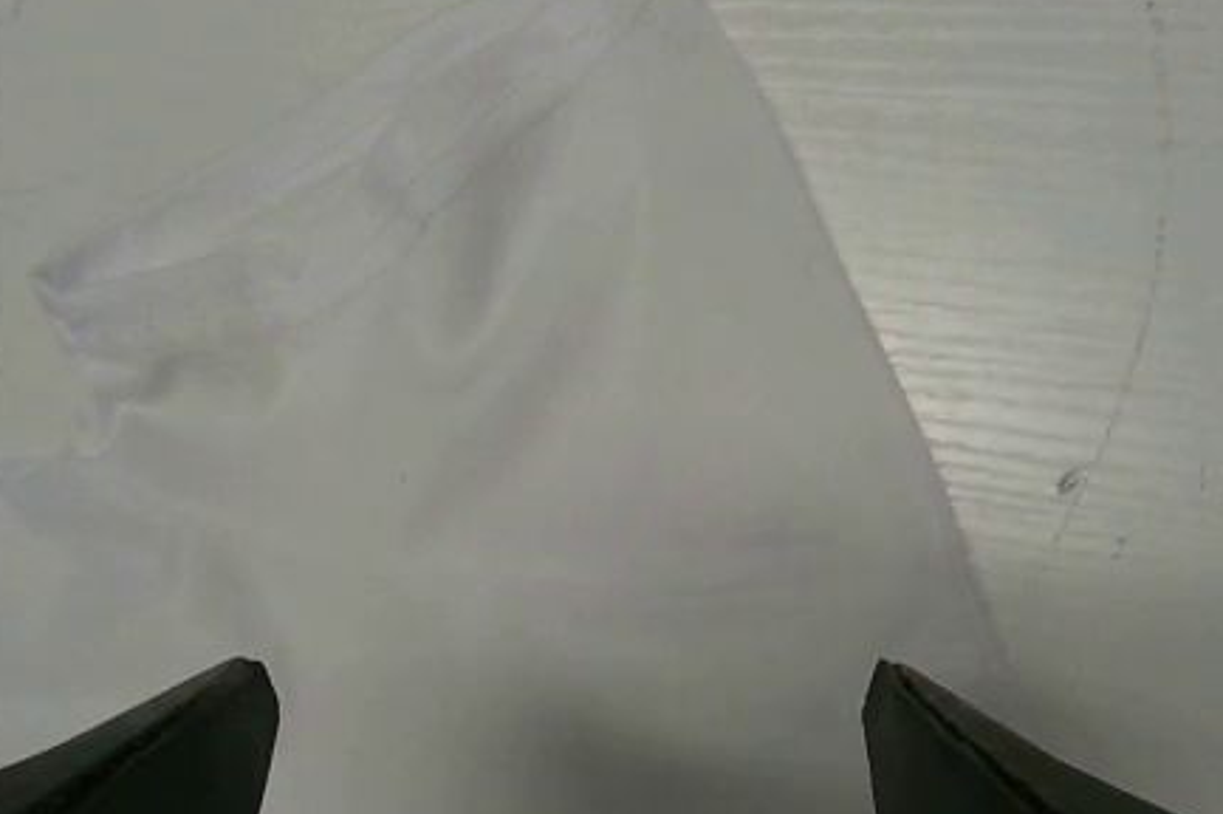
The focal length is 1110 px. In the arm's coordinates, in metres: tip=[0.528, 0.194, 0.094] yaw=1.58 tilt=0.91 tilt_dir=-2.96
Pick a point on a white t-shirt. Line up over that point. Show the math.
White t-shirt: at (495, 425)
Where the gripper would land: (666, 652)
Error right in the image ~ -0.036 m
Error up in the image ~ 0.046 m
Image right, in the arm's axes = (cos(yaw), sin(yaw)) = (cos(1.58), sin(1.58)) = (-0.009, 1.000)
Image up, in the arm's axes = (-sin(yaw), cos(yaw)) = (-1.000, -0.009)
Move = error right * image right + error up * image up = -0.036 * (-0.009, 1.000) + 0.046 * (-1.000, -0.009) = (-0.046, -0.036) m
Goal = tip + move = (0.528, 0.194) + (-0.046, -0.036) = (0.482, 0.158) m
Distance to move = sqrt((-0.046)**2 + (-0.036)**2) = 0.058 m
Lined up before the move (within 0.02 m)? 0.058 >= 0.02, so no
